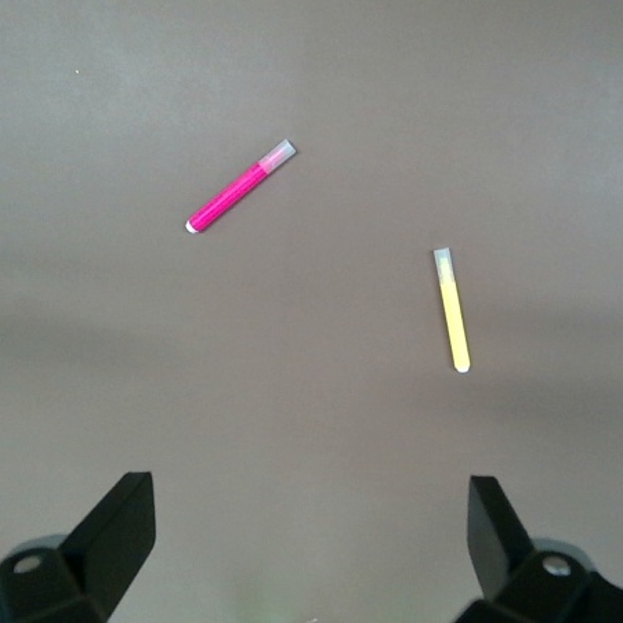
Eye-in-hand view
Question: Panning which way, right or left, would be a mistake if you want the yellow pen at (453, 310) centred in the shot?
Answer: left

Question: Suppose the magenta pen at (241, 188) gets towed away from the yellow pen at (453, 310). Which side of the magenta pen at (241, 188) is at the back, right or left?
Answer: right

